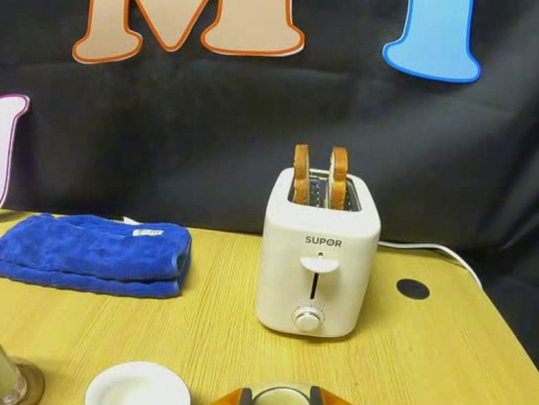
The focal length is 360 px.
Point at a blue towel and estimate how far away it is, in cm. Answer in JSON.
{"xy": [77, 252], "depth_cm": 46.4}
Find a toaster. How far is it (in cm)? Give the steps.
Pixel: (319, 238)
Opposite edges: (261, 242), (374, 257)
Apparent size = sqrt((374 - 261)^2 + (257 - 242)^2) = 114 px
True size: about 11.5 cm
Distance = focal length * true size / apparent size = 360 * 11.5 / 114 = 36.3 cm
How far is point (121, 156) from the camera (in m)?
0.57
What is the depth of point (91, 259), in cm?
45.3
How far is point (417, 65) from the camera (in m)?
0.45
